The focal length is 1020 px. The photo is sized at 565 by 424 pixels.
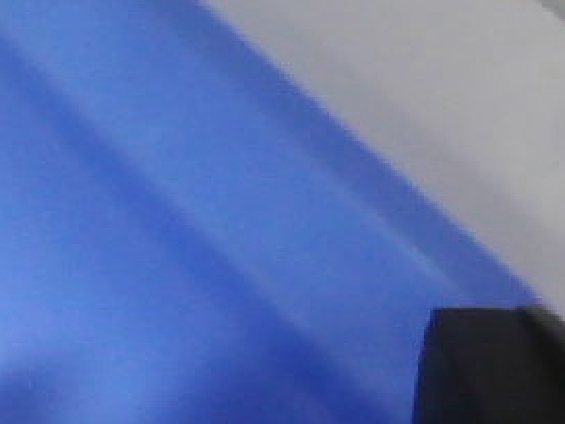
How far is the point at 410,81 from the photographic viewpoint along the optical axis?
28.8 centimetres

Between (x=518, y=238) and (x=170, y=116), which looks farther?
(x=518, y=238)

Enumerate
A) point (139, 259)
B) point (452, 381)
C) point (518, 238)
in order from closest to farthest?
point (452, 381) → point (139, 259) → point (518, 238)

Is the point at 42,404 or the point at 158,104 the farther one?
the point at 158,104

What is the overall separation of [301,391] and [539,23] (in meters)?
0.167

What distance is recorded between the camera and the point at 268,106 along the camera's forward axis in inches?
8.49

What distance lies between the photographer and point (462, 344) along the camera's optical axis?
0.351 ft

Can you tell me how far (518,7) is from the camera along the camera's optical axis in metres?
0.330

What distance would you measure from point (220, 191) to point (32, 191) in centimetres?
4.1

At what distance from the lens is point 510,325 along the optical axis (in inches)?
4.34

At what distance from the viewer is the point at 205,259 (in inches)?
8.76

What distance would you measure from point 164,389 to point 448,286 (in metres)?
0.058

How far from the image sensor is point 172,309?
21.3 centimetres

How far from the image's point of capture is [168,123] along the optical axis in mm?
222

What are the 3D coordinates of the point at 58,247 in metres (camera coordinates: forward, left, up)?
(0.212, 0.046, -0.008)

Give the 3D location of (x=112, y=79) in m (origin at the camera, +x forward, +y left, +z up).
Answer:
(0.226, 0.038, 0.030)

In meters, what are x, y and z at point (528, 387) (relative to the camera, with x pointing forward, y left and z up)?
(0.102, -0.023, -0.016)

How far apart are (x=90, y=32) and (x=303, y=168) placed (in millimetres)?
60

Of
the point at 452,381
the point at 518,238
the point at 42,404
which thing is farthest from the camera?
the point at 518,238

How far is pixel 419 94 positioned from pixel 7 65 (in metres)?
0.114

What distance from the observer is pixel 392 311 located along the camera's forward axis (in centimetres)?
20.6

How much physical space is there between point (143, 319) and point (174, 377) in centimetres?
1.4

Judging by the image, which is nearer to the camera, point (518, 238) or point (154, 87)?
point (154, 87)
